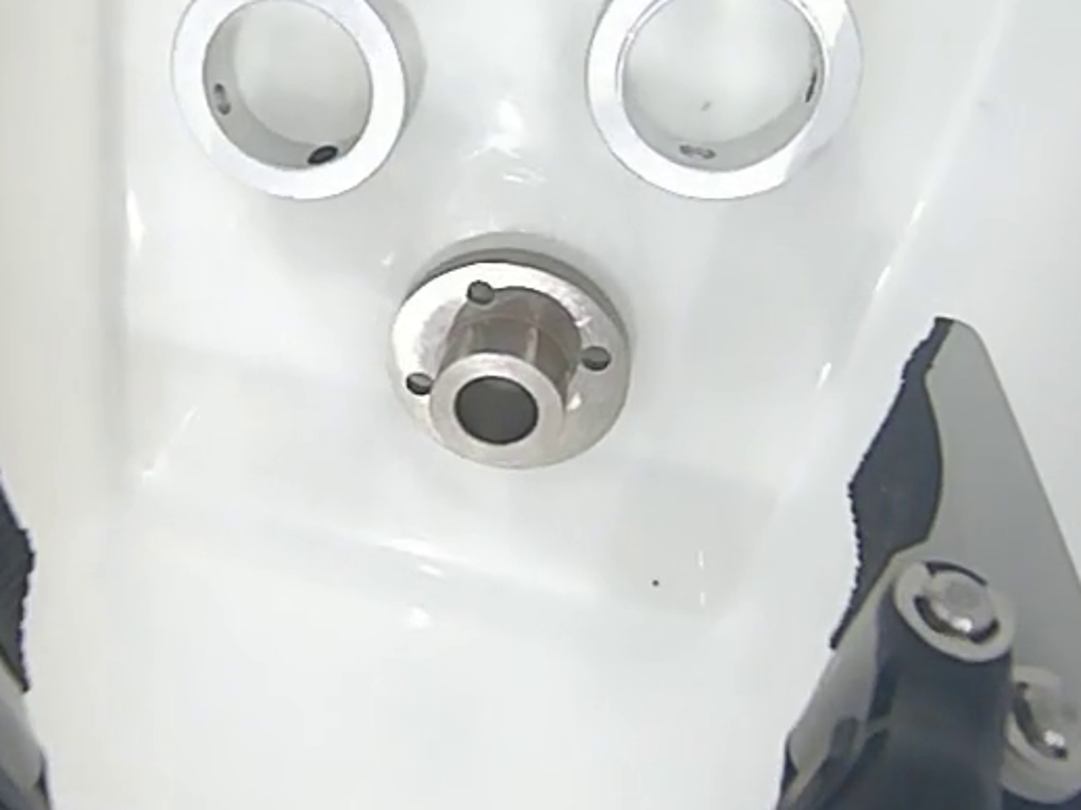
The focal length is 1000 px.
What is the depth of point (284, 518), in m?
0.278
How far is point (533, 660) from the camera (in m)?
0.284
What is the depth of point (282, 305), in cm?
24.5
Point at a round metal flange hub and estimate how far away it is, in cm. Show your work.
Location: (510, 355)
Edges: (393, 360), (629, 360)
Size in pixels = 629 - 393 = 236 px
True size ≈ 5.4 cm
Depth = focal length * true size / size in pixels = 1000 * 5.4 / 236 = 22.9 cm
